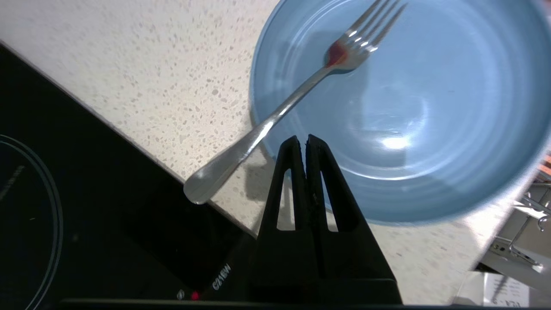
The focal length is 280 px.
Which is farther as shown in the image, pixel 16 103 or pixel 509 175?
pixel 16 103

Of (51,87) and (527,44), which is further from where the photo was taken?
(51,87)

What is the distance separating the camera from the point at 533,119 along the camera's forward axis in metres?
0.175

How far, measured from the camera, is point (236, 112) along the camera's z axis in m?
0.226

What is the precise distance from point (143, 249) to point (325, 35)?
0.715 feet

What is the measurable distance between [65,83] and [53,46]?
0.127ft

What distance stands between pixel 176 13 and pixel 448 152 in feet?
0.798

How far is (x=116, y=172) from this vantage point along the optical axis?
22.9 centimetres

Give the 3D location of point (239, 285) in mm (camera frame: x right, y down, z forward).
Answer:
(-25, 94, 208)

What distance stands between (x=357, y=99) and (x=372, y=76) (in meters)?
0.020

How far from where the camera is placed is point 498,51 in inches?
7.49

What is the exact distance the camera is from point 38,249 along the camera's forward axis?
229 mm

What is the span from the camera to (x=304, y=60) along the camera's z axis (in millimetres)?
215

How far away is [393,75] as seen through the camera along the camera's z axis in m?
0.208

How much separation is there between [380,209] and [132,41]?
244mm

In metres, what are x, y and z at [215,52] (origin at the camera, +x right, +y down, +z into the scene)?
(-0.048, -0.090, 0.234)

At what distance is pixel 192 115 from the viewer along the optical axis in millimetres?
230

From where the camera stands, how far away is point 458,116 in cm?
19.4

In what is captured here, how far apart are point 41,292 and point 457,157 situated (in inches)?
13.09

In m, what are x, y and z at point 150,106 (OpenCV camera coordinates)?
(-0.103, -0.045, 0.234)

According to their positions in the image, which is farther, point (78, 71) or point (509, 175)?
point (78, 71)
